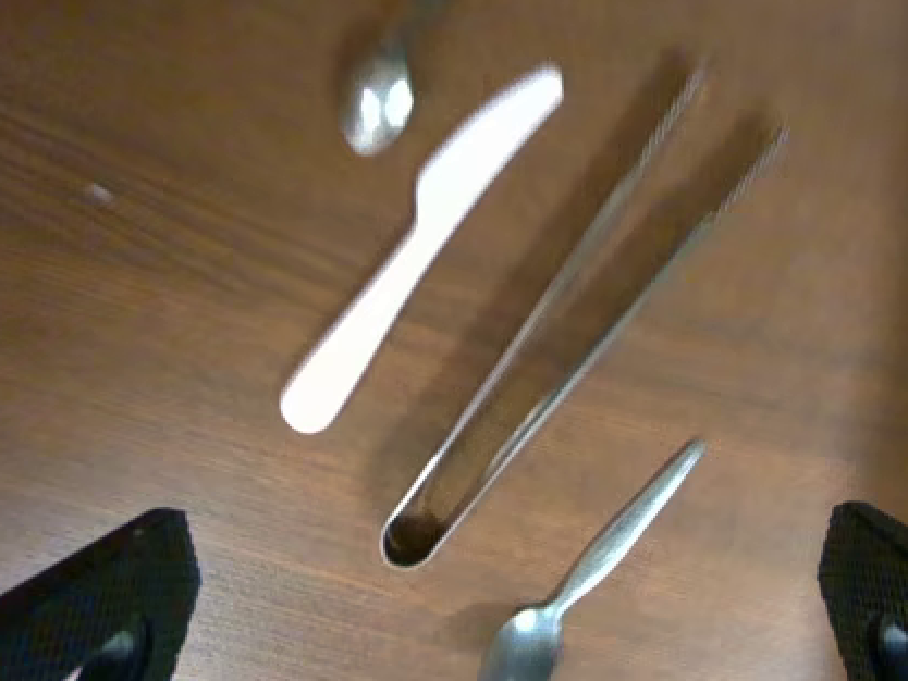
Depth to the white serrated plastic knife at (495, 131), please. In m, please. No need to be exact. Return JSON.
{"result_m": 0.29}
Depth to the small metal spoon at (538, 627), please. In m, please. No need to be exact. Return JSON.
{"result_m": 0.28}
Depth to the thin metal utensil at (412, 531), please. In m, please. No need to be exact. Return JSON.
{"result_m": 0.29}
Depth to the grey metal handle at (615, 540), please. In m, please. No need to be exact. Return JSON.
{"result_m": 0.28}
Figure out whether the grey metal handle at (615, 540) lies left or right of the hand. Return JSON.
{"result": "right"}
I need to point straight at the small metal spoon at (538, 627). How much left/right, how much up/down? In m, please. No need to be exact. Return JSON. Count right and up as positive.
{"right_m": 0.01, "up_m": -0.17}
